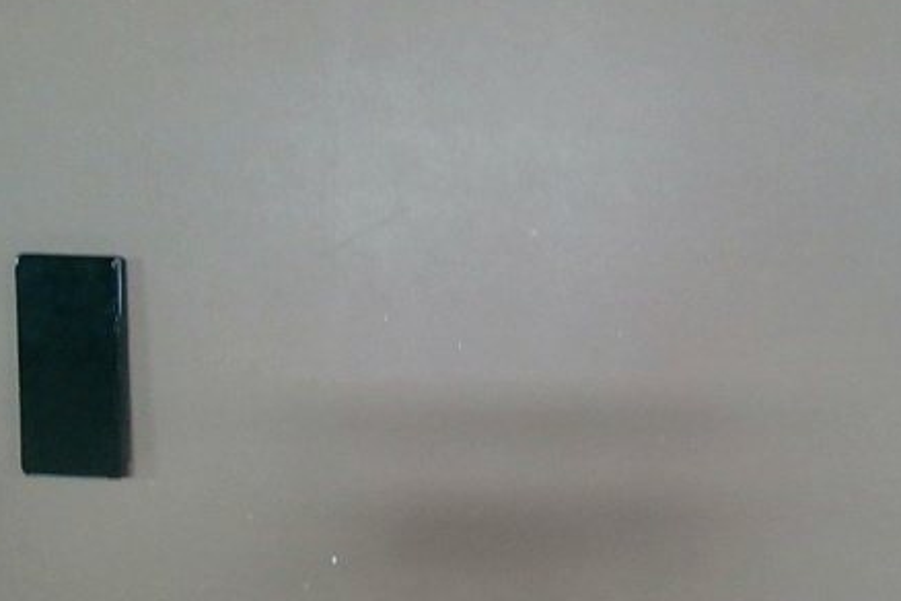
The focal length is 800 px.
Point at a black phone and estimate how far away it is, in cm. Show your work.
Pixel: (75, 410)
Edge pixels: (69, 256), (77, 474)
Apparent span = sqrt((77 - 69)**2 + (474 - 256)**2) = 218 px
Real span ~ 15.4 cm
Distance from the camera = focal length * real span / apparent span = 800 * 15.4 / 218 = 56.5 cm
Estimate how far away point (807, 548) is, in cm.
59.9
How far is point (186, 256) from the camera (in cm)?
55.1
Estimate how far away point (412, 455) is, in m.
0.577
